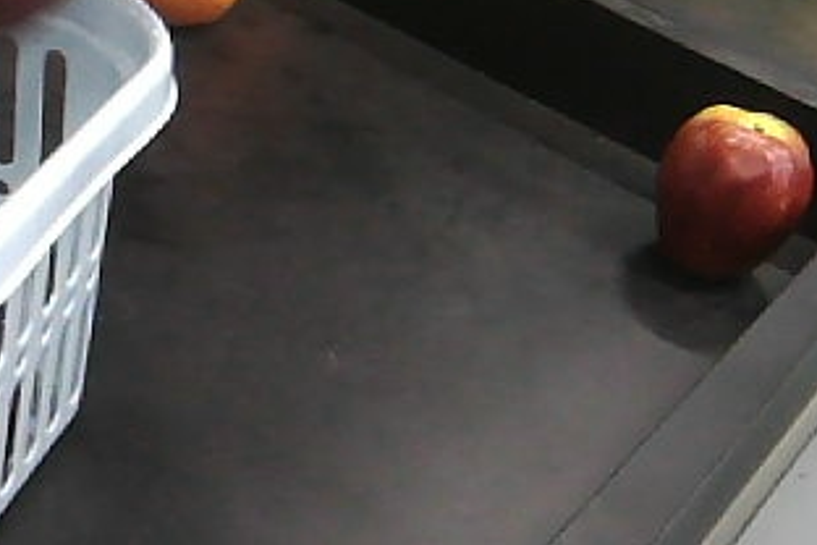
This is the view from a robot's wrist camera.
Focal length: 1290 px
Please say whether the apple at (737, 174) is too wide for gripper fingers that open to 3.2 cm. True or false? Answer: True
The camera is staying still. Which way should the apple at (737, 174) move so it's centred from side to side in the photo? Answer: Left
